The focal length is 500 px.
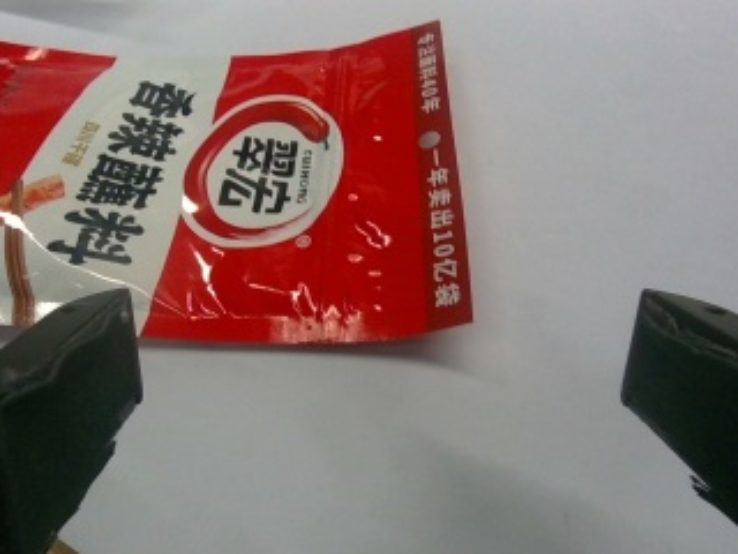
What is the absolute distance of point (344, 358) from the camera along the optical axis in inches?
6.04

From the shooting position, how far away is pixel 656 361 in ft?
0.27

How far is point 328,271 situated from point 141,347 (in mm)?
64

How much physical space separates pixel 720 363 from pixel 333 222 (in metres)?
0.12

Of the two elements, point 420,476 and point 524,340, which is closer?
point 420,476

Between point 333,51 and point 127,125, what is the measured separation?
0.333 ft

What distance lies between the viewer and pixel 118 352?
0.254 ft

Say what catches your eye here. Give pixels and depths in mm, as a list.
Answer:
- packet [335, 245]: 170 mm

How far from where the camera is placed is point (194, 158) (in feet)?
0.65

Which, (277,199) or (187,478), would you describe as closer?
(187,478)

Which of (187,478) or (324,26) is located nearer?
(187,478)

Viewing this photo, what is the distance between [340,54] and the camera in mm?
237

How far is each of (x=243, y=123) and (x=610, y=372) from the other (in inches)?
6.63

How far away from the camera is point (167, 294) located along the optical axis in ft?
0.53

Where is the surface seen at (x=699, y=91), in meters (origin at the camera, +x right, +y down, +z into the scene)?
(0.142, -0.080, 0.225)

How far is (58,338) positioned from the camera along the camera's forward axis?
2.67 inches

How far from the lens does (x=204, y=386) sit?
149mm

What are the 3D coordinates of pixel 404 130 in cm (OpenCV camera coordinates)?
(1.4, -5.7, 19.6)
